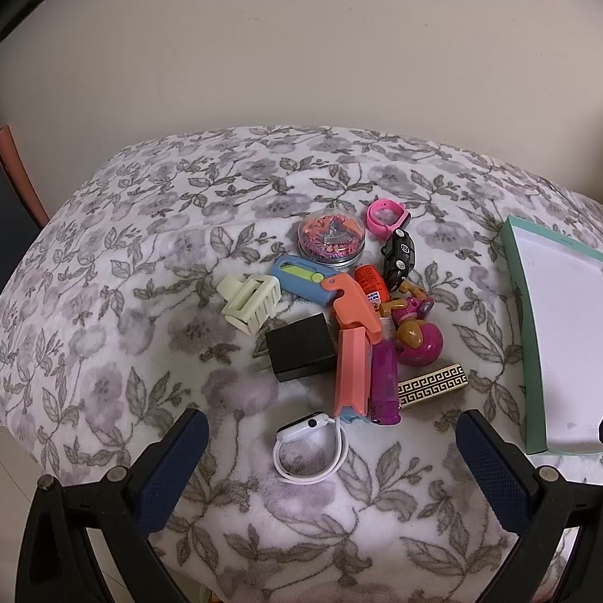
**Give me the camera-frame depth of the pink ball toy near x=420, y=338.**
22.1 cm

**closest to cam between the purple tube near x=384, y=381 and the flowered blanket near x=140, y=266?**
the purple tube

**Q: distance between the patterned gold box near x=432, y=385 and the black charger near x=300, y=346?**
11.0 cm

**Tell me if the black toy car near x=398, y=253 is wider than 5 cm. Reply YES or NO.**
NO

